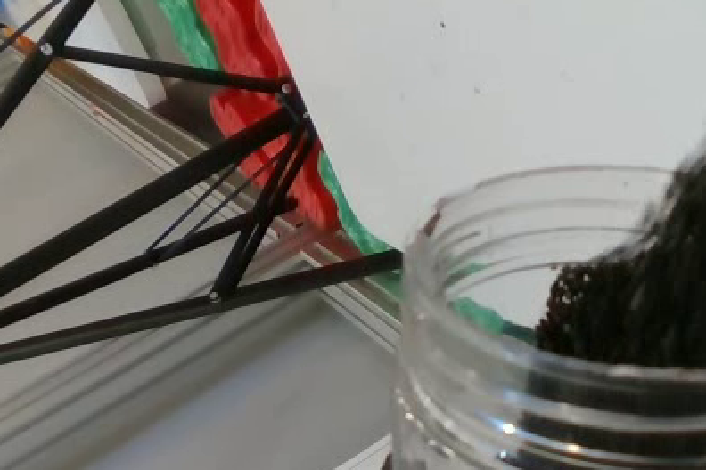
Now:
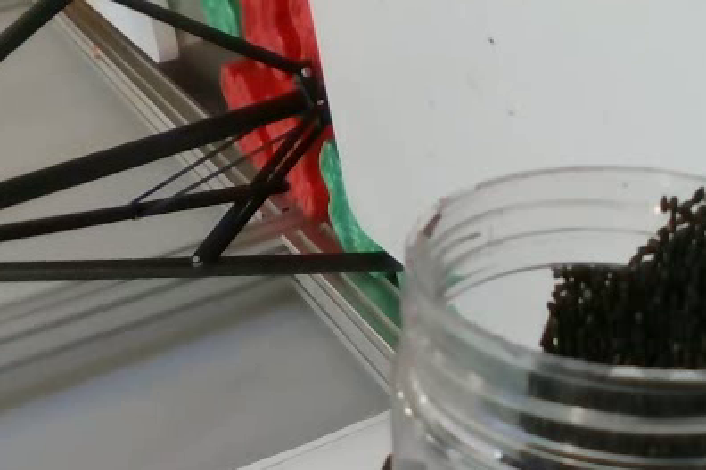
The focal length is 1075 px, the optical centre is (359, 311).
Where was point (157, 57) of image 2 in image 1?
[146, 103]
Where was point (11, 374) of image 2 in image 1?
[67, 441]
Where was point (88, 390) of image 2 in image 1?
[143, 441]
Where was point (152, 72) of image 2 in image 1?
[149, 116]
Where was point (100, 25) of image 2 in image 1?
[92, 81]
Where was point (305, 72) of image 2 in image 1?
[285, 88]
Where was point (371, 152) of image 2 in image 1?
[360, 155]
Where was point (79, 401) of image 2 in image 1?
[137, 453]
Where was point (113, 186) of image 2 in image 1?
[127, 237]
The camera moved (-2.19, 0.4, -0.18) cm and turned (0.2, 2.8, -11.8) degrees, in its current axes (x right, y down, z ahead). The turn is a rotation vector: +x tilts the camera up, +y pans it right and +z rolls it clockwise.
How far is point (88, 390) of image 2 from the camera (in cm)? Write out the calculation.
Same point in image 1: (143, 441)
Lens distortion: small
With the camera's turn undone = (143, 441) rotated by (-0.2, -2.8, 11.8) degrees = (65, 393)
Shift in x = 65 − 88 = -23 px
Pixels from centre = 65 − 359 = -294 px
Depth = (focal length × move right − pixels from centre × move ahead) / shift = (1075 × (-2.19) − (-294) × (-0.18)) / (-23) = (-2354.25 − 52.92) / (-23) = -2407.17 / (-23) = 104.7 cm
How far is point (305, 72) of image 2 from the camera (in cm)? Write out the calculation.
Same point in image 1: (285, 88)
Lens distortion: small
With the camera's turn undone = (285, 88) rotated by (-0.2, -2.8, 11.8) degrees = (279, 75)
Shift in x = 279 − 305 = -26 px
Pixels from centre = 279 − 359 = -80 px
Depth = (focal length × move right − pixels from centre × move ahead) / shift = (1075 × (-2.19) − (-80) × (-0.18)) / (-26) = (-2354.25 − 14.4) / (-26) = -2368.65 / (-26) = 91.1 cm
